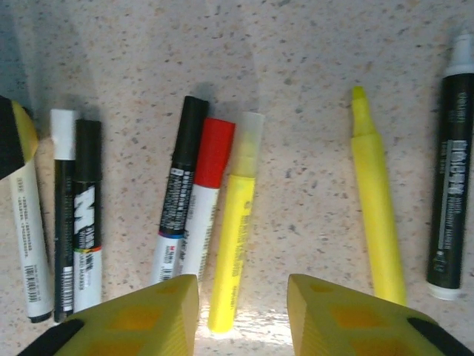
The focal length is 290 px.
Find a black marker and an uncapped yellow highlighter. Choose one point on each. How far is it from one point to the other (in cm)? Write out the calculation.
Black marker: pixel (451, 185), depth ≈ 14.2 cm
Uncapped yellow highlighter: pixel (376, 208), depth ≈ 15.2 cm
Difference across the image ≈ 3.5 cm
Depth difference = 15.2 - 14.2 = 1.0 cm
Distance = √(difference across the image² + depth difference²) = √(3.5² + 1.0²) = 3.6 cm
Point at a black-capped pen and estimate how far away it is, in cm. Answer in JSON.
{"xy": [181, 178], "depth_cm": 16.6}
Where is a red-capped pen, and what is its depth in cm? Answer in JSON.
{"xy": [213, 152], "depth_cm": 16.1}
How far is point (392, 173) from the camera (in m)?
0.159
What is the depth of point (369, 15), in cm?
15.5
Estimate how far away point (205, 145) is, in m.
0.162
